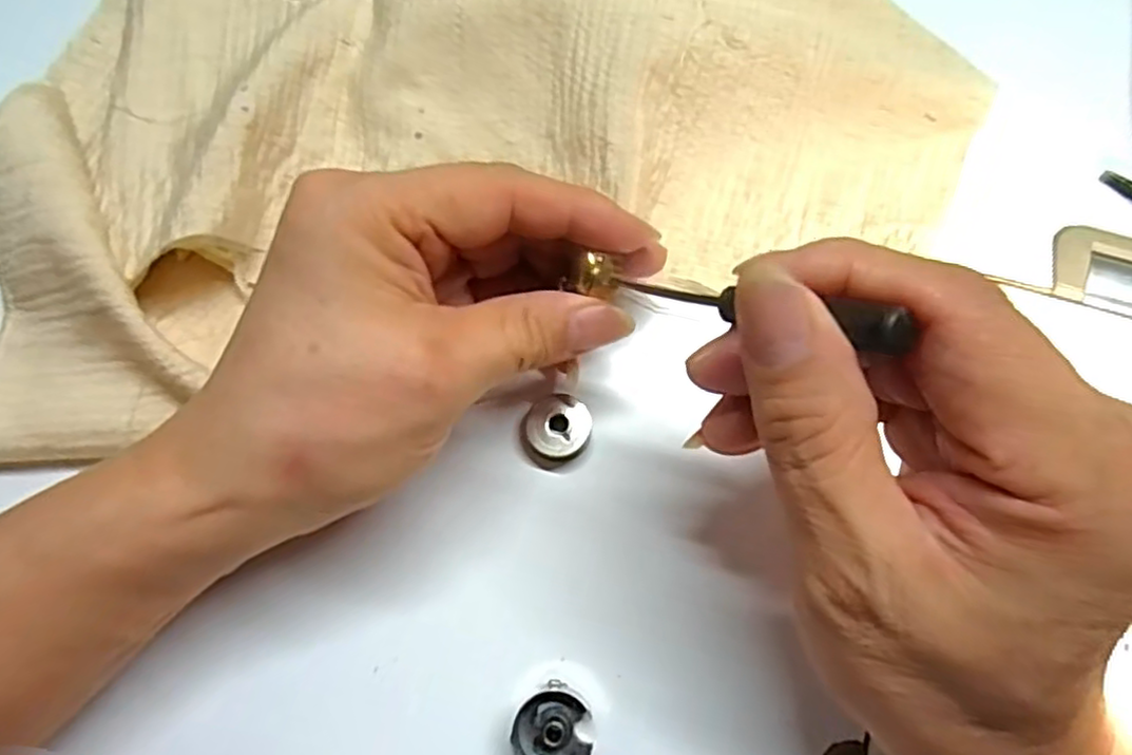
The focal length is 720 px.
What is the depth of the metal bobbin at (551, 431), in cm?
23.0
